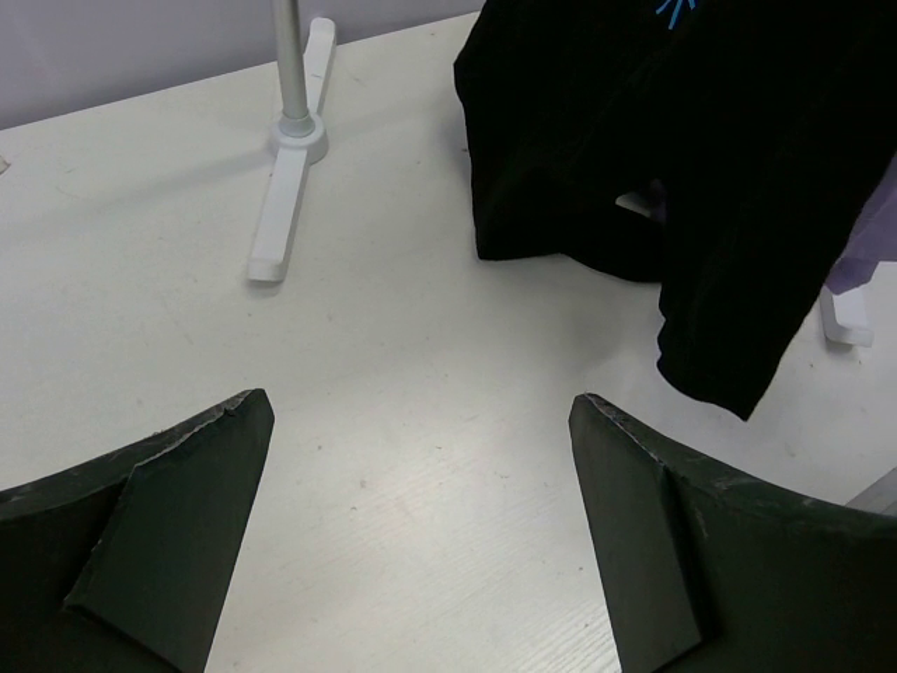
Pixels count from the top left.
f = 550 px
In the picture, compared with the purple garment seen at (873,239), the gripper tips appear lower.
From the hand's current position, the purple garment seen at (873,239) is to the right.
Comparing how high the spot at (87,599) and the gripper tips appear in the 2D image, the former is lower.
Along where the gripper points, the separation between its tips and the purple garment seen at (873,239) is 18 centimeters.
